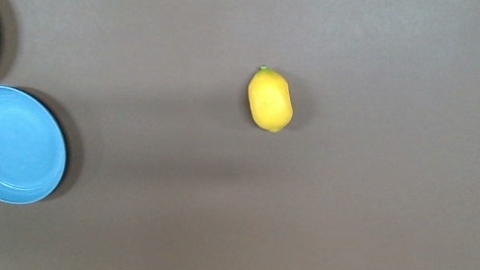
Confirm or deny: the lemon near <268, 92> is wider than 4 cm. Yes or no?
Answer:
Yes
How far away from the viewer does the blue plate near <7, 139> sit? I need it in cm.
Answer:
62.1 cm
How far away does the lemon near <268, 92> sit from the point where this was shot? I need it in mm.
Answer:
507 mm
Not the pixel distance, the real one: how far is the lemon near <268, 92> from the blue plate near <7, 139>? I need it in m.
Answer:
0.441 m
